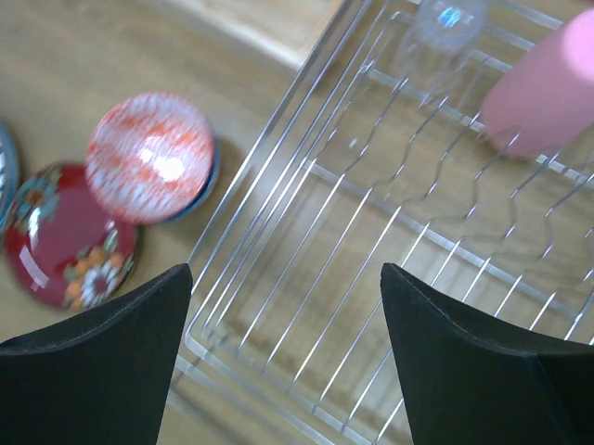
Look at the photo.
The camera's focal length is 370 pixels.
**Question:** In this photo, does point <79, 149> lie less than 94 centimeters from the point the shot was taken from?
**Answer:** Yes

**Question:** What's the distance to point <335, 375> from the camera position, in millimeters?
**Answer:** ~354 millimeters

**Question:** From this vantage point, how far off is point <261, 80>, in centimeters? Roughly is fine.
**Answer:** ~39 centimeters

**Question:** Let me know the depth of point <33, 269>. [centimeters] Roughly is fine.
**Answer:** ~39 centimeters

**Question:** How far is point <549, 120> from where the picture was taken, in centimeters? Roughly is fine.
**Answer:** ~26 centimeters

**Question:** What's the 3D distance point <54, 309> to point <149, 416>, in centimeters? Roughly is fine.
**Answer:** ~35 centimeters

